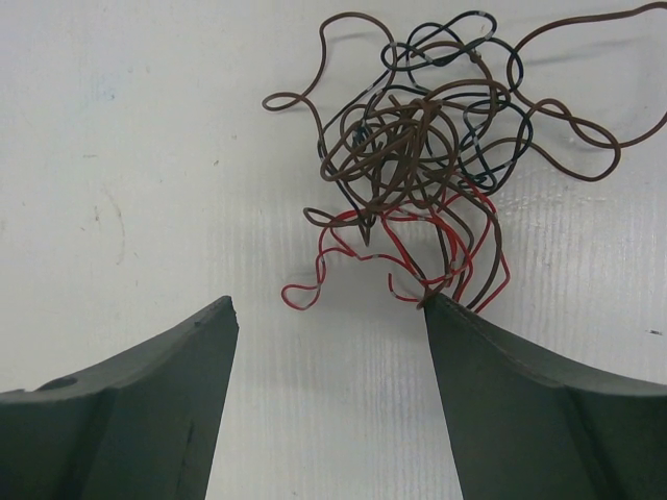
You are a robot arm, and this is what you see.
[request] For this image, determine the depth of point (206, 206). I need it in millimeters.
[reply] Somewhere near 218 mm.
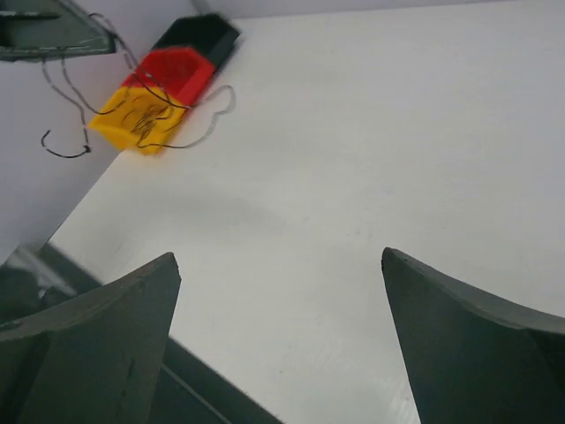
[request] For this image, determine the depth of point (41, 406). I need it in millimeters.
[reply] Somewhere near 66 mm.
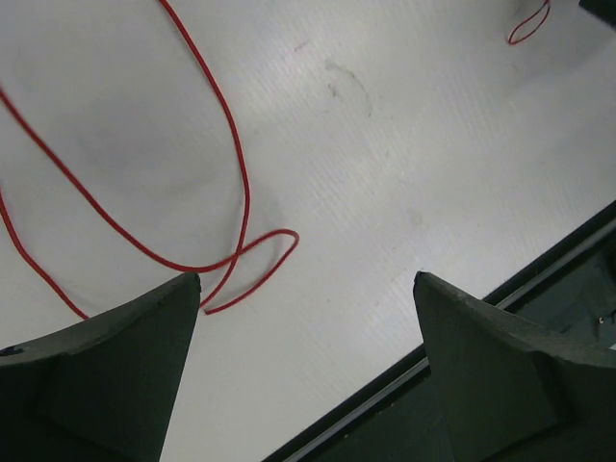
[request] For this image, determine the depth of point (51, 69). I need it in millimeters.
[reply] Somewhere near 208 mm.
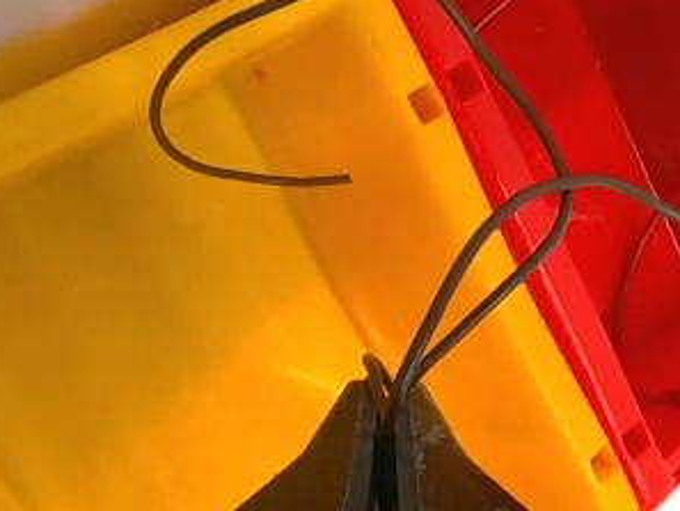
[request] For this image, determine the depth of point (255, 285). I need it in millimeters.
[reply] Somewhere near 243 mm.
